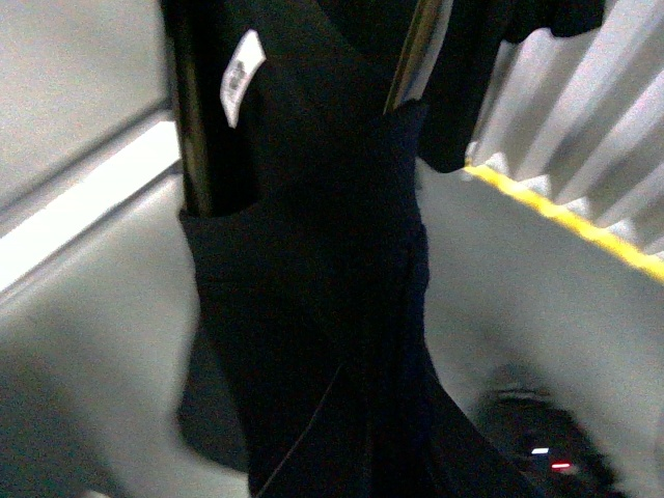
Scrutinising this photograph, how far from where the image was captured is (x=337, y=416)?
0.217 feet

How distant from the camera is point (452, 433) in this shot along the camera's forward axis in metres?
0.064

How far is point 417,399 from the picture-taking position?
0.069 m

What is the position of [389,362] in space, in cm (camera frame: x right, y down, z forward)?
(1.1, 2.0, 7.7)

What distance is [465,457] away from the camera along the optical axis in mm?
60

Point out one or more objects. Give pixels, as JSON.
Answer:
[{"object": "black cloth", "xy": [310, 289]}]

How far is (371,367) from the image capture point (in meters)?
0.075

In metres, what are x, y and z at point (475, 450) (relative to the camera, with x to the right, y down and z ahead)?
(0.022, 0.029, 0.062)

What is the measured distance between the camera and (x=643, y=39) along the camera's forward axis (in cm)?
92.0

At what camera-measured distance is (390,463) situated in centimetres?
7.2

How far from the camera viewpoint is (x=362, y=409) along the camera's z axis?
0.221 feet
